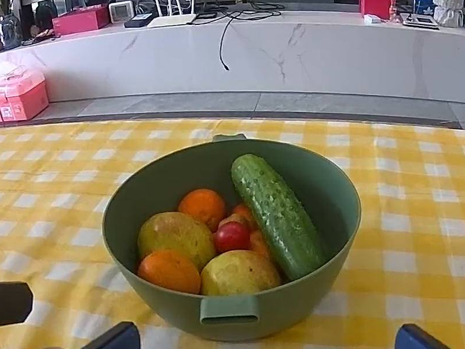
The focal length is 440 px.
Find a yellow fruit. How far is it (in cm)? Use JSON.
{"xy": [170, 230], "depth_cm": 32.9}
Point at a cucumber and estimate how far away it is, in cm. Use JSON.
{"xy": [289, 233], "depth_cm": 31.2}
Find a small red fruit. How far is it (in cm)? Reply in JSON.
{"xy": [231, 235], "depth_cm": 33.7}
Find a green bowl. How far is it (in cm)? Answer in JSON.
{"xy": [328, 193], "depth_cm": 36.6}
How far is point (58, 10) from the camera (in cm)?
186.5
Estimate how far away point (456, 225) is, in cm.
41.6
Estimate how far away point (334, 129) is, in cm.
58.6
